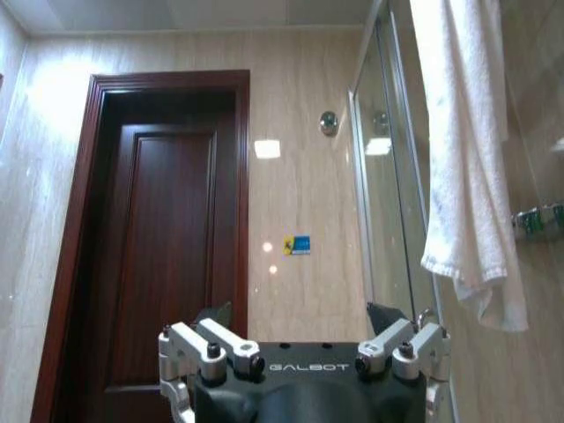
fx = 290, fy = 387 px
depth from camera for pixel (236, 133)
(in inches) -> 52.8
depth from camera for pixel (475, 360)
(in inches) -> 27.0
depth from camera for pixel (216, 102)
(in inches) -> 56.7
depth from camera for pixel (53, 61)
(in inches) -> 55.5
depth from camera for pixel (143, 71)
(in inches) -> 55.3
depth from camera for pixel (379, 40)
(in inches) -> 41.4
